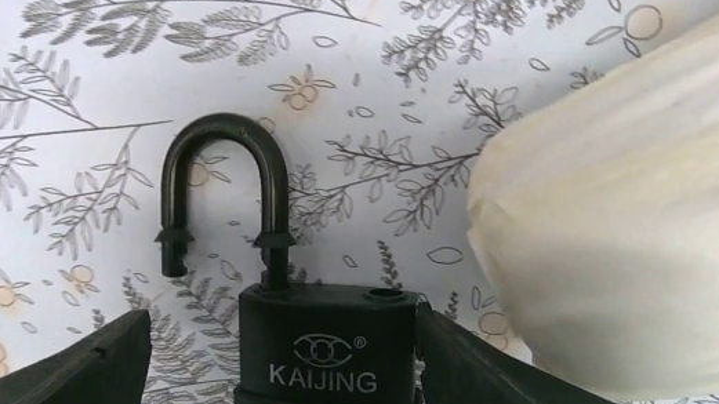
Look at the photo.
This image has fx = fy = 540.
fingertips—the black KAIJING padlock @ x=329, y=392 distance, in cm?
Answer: Around 2.5 centimetres to the black KAIJING padlock @ x=329, y=392.
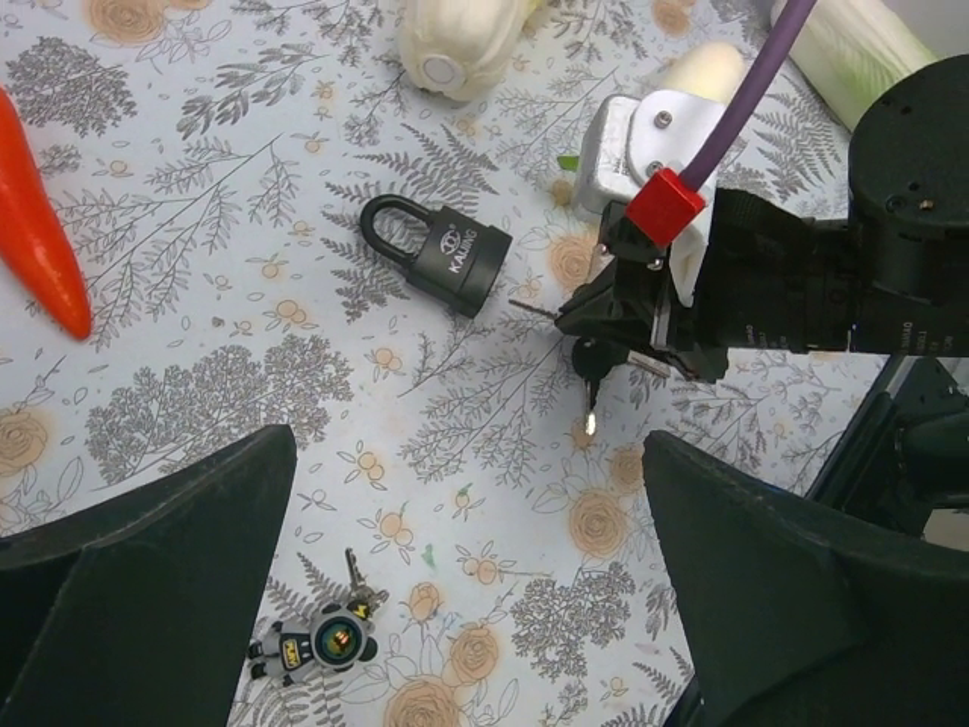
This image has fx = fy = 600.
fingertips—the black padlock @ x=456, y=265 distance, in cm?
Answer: Around 21.2 centimetres to the black padlock @ x=456, y=265.
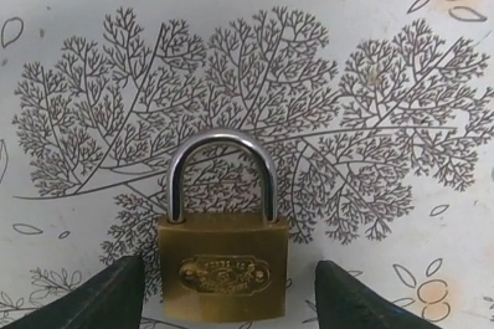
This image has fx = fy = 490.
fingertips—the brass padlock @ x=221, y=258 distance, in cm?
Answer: Around 1.0 centimetres to the brass padlock @ x=221, y=258.
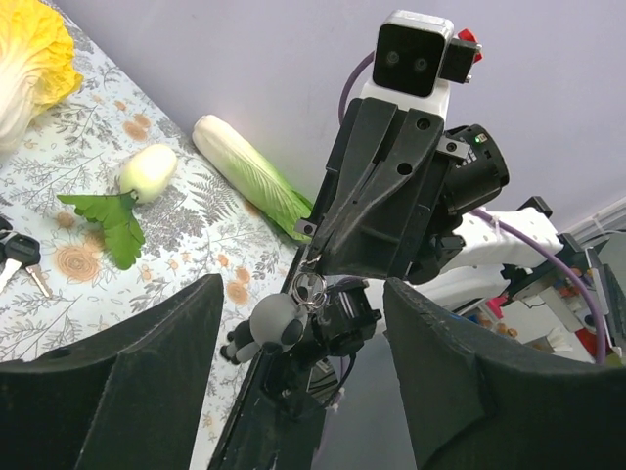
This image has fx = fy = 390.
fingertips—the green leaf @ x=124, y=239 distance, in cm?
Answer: Around 37.5 centimetres to the green leaf @ x=124, y=239.
